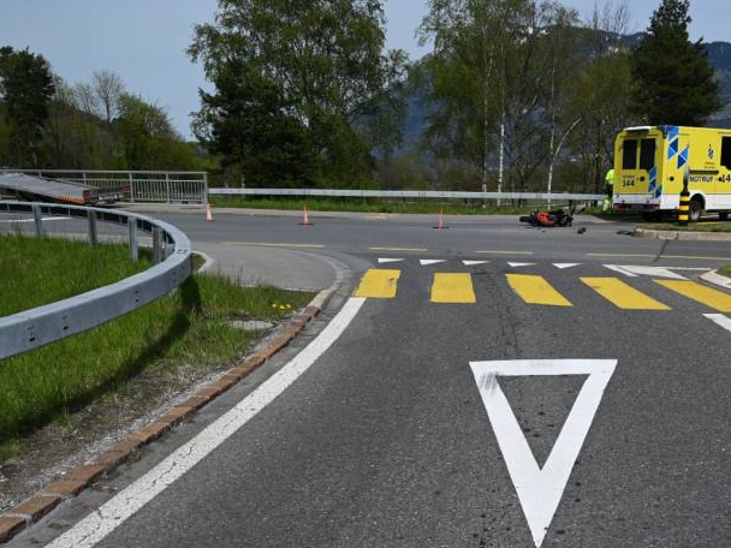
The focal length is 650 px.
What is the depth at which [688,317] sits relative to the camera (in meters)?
7.82

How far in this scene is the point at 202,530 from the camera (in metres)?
3.11

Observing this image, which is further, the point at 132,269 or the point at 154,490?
the point at 132,269

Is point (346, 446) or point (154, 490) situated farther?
point (346, 446)

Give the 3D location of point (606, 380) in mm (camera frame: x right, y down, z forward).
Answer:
(2003, 884, 5398)

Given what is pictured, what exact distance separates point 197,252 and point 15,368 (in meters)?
8.02

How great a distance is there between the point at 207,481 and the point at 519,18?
41.6 metres

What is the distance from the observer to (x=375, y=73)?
4214 cm

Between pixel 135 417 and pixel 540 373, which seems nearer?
pixel 135 417

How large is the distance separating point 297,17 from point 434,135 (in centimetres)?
1478

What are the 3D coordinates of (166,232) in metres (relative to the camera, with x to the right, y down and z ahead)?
(-2.71, -0.56, 8.84)

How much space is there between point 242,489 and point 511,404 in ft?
7.23

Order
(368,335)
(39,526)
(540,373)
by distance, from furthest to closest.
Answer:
1. (368,335)
2. (540,373)
3. (39,526)

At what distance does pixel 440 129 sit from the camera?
49.5m

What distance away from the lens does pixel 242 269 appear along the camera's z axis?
11301 millimetres

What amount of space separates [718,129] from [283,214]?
621 inches

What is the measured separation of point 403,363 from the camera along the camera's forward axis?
5.97 m

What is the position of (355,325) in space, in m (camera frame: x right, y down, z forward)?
(-0.12, 0.60, 7.58)

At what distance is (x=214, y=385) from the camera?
5204 millimetres

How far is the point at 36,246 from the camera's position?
42.3ft

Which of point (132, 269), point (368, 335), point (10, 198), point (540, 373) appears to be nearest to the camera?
point (540, 373)

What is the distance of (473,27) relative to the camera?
4118 cm

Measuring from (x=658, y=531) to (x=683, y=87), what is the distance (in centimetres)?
4888
